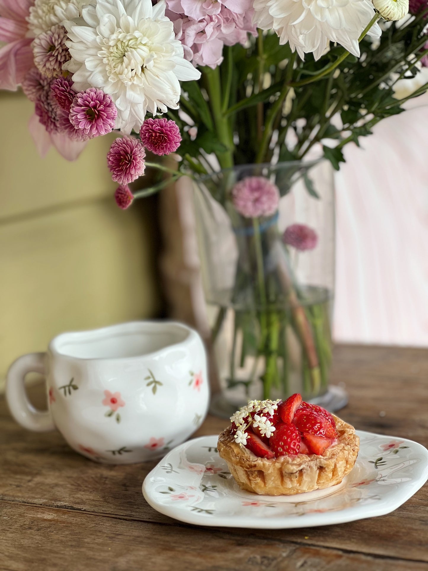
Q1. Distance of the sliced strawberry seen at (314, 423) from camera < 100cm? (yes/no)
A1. yes

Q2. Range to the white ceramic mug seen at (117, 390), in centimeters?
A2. approximately 61.2cm

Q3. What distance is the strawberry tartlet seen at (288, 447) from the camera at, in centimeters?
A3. approximately 54.4cm

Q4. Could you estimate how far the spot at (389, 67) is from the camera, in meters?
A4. approximately 0.624m

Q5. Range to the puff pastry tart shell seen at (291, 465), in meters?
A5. approximately 0.538m

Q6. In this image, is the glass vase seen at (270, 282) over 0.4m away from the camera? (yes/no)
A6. yes

